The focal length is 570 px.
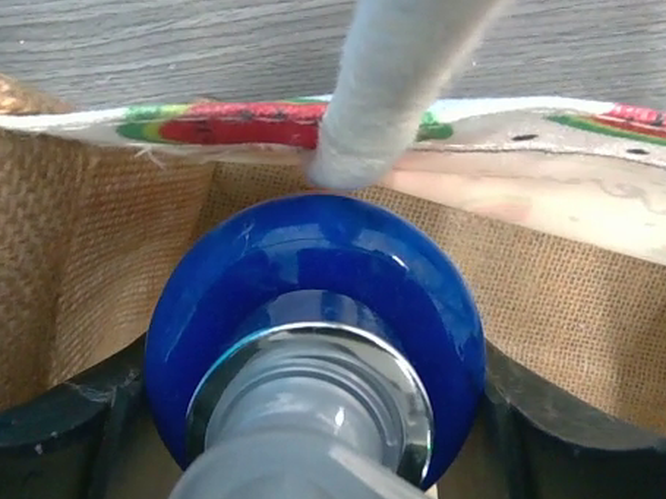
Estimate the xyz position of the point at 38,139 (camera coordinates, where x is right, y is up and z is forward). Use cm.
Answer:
(-5.3, 2.0, 10.1)

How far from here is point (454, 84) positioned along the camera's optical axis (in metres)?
0.21

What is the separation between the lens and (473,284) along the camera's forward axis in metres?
0.23

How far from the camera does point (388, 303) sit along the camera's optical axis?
108 mm

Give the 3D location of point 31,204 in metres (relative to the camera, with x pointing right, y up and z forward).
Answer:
(-0.054, 0.008, 0.101)

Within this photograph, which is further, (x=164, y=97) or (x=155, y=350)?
(x=164, y=97)

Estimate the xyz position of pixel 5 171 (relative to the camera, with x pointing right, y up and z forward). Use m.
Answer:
(-0.055, 0.013, 0.095)

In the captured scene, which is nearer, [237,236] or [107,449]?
[107,449]

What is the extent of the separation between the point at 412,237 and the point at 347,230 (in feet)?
0.04

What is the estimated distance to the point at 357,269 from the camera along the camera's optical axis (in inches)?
4.22

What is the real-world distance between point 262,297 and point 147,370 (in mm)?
26

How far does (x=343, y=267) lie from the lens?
0.11 meters

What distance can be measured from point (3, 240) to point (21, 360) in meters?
0.02

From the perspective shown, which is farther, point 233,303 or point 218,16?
point 218,16

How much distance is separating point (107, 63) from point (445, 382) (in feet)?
0.59

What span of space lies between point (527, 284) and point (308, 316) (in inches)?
5.93

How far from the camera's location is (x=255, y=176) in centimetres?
21.0

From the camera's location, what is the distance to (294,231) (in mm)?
108

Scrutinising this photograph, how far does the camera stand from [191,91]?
0.22 metres

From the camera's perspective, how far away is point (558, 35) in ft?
0.69

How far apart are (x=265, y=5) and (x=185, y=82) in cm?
4.1

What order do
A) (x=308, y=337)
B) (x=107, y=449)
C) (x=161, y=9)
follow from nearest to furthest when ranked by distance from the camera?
(x=107, y=449) < (x=308, y=337) < (x=161, y=9)

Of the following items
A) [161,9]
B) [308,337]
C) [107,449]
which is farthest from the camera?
[161,9]
